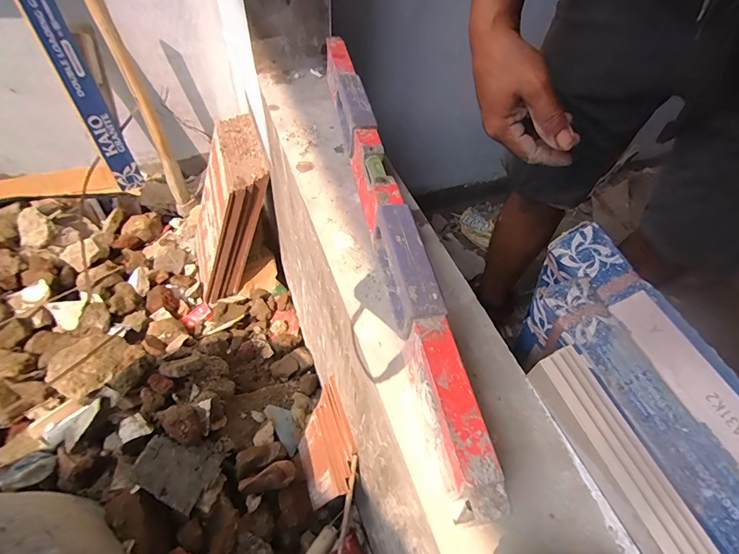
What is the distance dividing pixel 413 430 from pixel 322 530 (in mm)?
526

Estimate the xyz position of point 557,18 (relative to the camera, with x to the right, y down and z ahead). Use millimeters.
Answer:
(233, -321, 467)

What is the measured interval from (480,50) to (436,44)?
51.6cm

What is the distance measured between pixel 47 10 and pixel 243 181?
58.9cm

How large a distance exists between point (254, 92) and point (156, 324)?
0.896 meters

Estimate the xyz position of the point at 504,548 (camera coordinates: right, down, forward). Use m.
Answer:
(0.084, 0.169, 0.233)

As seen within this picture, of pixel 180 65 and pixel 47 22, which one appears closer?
pixel 47 22

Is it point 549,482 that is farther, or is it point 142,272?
point 142,272

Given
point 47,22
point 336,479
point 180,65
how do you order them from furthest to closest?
point 180,65
point 47,22
point 336,479

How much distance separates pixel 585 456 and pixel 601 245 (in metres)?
0.158

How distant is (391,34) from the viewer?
69.2cm

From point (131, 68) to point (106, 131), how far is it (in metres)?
0.193

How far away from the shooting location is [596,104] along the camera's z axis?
45.3 centimetres

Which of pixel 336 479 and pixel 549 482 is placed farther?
pixel 336 479

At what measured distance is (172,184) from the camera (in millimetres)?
1177

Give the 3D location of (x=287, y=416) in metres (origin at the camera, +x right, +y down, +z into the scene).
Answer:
(-0.163, 0.275, 0.743)

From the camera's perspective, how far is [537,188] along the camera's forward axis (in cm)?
59.1

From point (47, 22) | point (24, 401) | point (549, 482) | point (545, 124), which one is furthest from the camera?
point (47, 22)

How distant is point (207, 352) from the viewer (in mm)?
760

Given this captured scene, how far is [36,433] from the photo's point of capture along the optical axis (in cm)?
65.2

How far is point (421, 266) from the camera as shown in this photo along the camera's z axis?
290 millimetres

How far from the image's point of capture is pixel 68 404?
0.693m

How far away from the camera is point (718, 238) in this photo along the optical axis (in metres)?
0.480
